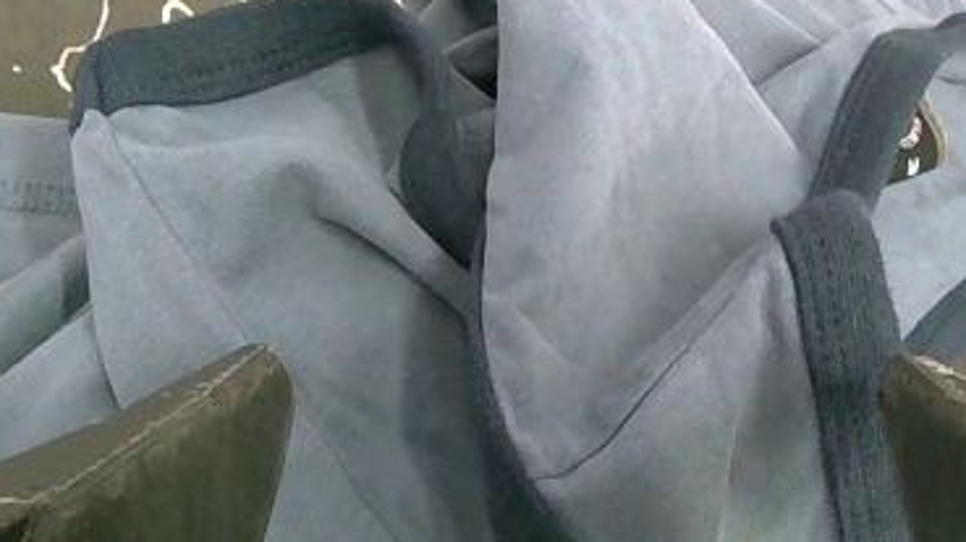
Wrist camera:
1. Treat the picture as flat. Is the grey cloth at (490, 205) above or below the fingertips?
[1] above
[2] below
[1] above
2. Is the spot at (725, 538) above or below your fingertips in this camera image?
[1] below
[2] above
[1] below
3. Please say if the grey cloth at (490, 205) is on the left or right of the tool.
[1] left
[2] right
[1] left
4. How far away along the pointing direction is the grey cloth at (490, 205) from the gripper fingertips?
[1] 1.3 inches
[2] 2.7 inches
[1] 1.3 inches
